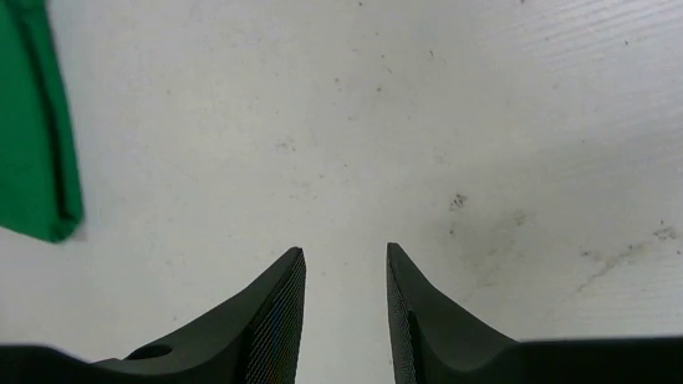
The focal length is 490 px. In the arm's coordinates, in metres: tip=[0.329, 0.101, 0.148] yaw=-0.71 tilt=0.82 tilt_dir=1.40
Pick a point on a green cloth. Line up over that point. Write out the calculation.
Green cloth: at (19, 177)
Where the gripper would land: (469, 186)
Error right in the image ≈ -0.392 m
Error up in the image ≈ -0.014 m
Image right, in the arm's axes = (cos(yaw), sin(yaw)) = (cos(-0.71), sin(-0.71)) = (0.758, -0.652)
Image up, in the arm's axes = (-sin(yaw), cos(yaw)) = (0.652, 0.758)
Move = error right · image right + error up · image up = -0.392 · (0.758, -0.652) + (-0.014) · (0.652, 0.758) = (-0.306, 0.245) m
Target = tip + move = (0.329, 0.101) + (-0.306, 0.245) = (0.023, 0.346) m
Length of the move = √((-0.306)² + 0.245²) = 0.392 m
Lined up before moving (within 0.02 m)? 0.392 ≥ 0.02, so no
